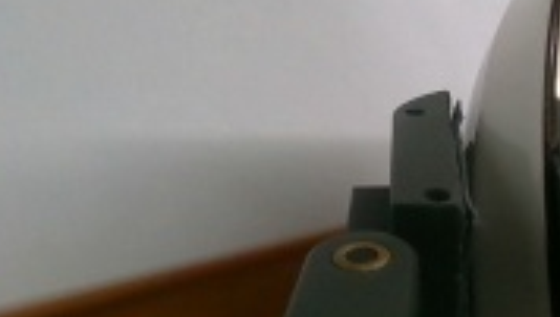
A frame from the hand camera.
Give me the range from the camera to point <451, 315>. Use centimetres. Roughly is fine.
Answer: ~8 centimetres
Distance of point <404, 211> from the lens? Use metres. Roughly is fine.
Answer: ~0.08 metres
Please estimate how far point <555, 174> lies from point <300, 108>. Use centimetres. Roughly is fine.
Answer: ~13 centimetres
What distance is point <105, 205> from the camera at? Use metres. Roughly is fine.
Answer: ~0.15 metres
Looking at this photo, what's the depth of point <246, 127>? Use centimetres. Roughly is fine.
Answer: ~19 centimetres
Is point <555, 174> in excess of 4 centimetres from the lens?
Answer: yes
